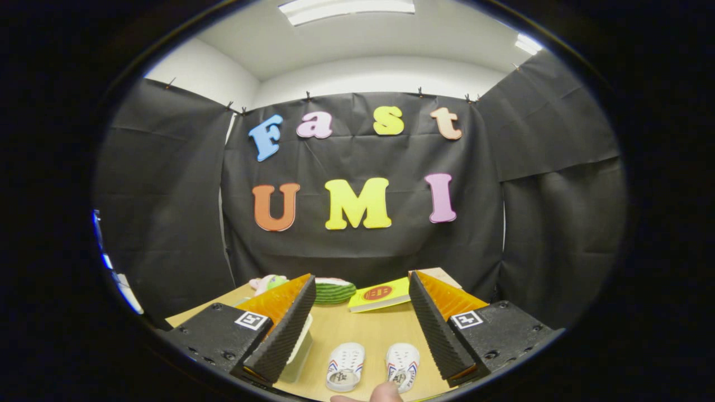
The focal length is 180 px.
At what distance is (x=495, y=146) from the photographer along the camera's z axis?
3.231ft

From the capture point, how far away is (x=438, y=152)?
1.06m

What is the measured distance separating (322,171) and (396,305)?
94.3 centimetres

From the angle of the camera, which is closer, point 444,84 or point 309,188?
point 309,188

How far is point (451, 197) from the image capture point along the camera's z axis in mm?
1016

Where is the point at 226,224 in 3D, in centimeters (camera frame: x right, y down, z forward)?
(-99.8, 13.4, 106.3)

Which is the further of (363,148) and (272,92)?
(272,92)

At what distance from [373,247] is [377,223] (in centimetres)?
15.2

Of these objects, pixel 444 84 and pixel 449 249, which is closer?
pixel 449 249

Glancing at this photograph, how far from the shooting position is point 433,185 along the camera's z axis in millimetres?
1034

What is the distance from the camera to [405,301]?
24.38 inches

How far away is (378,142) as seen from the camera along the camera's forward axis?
1089 mm

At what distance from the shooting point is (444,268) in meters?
0.98

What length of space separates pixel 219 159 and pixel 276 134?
1.719 feet

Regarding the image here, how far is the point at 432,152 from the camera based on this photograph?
1056 millimetres

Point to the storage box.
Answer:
[299,349]

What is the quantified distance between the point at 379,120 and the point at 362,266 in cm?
107.5

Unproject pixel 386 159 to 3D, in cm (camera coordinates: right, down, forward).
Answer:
(14.3, -33.6, 107.5)
